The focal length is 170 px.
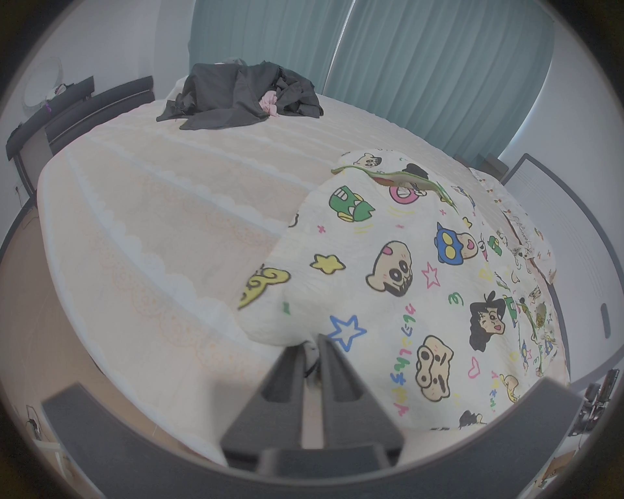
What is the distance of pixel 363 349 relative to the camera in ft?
0.293

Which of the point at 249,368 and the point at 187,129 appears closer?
the point at 249,368

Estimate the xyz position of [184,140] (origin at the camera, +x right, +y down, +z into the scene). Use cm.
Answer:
(-19.6, -17.0, 19.3)

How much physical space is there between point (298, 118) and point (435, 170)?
430 millimetres

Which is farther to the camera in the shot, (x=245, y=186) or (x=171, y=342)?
(x=245, y=186)

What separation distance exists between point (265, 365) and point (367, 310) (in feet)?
0.224

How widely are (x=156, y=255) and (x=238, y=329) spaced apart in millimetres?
80

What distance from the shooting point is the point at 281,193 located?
0.160 meters

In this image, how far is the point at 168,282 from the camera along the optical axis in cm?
8.5

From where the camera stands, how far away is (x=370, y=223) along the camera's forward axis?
0.503 ft

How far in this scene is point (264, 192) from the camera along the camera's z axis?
0.155m

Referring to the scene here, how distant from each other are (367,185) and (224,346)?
0.203 m

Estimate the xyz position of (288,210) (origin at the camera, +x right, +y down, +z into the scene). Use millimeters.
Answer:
(-20, -35, 147)

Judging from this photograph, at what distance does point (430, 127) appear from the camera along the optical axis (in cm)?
101.8

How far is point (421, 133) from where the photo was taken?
108.7cm

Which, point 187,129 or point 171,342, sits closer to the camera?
point 171,342

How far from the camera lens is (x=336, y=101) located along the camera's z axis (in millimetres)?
856

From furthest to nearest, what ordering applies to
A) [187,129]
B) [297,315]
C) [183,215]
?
[187,129], [183,215], [297,315]

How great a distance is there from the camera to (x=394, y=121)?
1105mm

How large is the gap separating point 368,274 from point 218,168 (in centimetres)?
18.7

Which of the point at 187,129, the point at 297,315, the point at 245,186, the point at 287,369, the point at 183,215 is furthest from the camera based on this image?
the point at 187,129

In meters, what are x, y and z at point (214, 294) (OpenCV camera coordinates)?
(-0.058, 0.027, 0.090)

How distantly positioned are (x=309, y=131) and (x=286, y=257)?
1.045 feet
